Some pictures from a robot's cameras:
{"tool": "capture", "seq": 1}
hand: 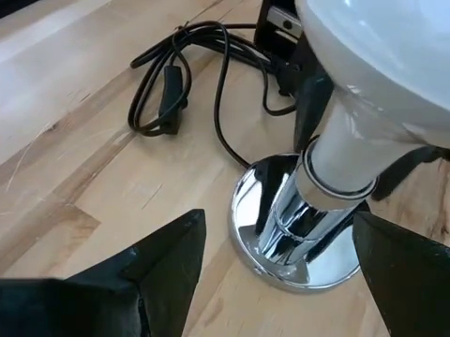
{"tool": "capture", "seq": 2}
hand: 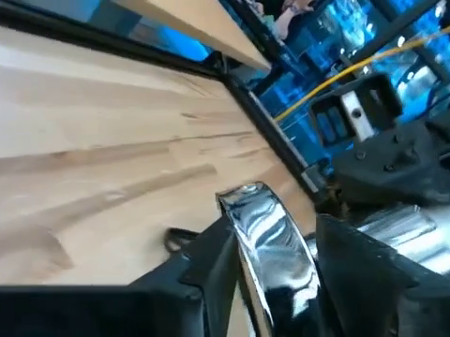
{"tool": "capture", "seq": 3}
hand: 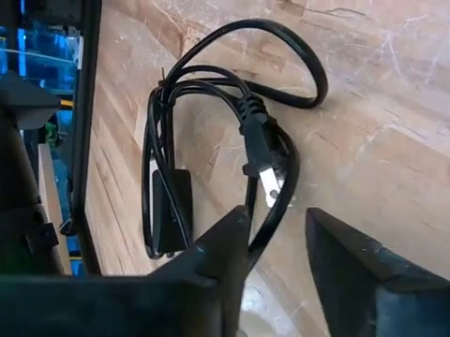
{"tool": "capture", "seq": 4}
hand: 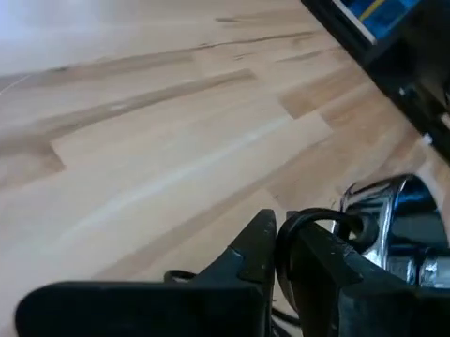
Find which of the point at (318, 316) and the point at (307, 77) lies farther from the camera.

point at (307, 77)

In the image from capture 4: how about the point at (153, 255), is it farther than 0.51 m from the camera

no

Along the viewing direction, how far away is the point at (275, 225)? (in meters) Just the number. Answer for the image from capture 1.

0.184

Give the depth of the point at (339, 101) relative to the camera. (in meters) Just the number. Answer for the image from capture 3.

0.115

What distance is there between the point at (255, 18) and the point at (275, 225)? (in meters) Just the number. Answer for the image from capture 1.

0.268

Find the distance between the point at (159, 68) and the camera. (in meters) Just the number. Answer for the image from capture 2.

0.498

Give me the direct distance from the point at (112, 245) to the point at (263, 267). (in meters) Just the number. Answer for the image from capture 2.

0.175

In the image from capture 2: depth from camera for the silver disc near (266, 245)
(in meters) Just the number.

0.093

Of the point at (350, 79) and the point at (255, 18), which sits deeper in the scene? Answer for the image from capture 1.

point at (255, 18)

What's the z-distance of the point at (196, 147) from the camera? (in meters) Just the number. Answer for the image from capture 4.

0.280

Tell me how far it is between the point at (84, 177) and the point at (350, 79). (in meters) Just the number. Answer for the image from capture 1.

0.200

